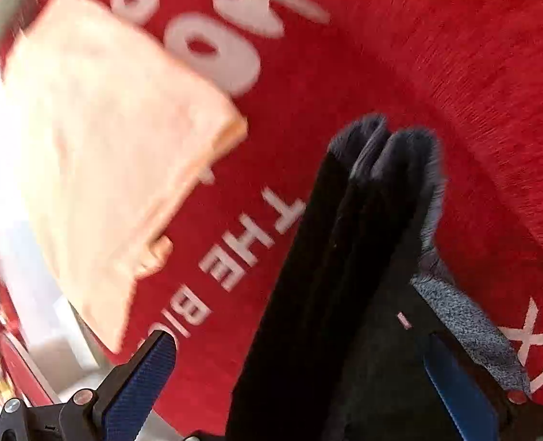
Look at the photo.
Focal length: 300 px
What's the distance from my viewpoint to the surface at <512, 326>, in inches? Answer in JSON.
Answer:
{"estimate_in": 7.5}
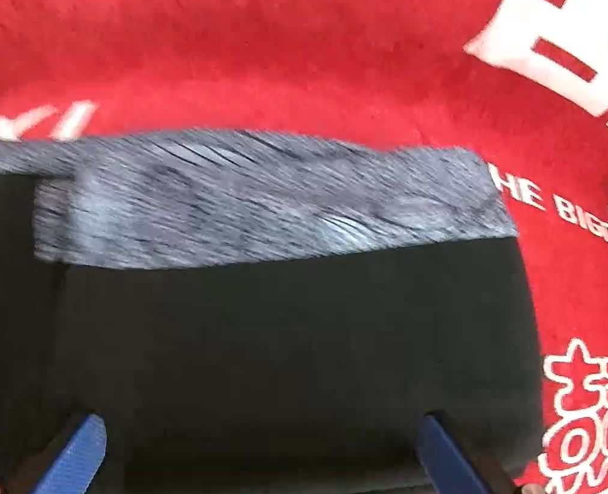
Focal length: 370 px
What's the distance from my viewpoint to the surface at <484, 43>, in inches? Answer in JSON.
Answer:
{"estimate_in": 8.1}
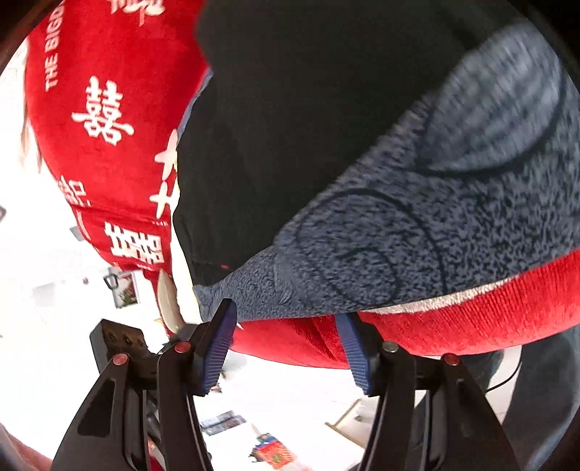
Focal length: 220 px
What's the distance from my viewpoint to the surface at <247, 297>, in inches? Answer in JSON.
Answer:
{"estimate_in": 6.5}
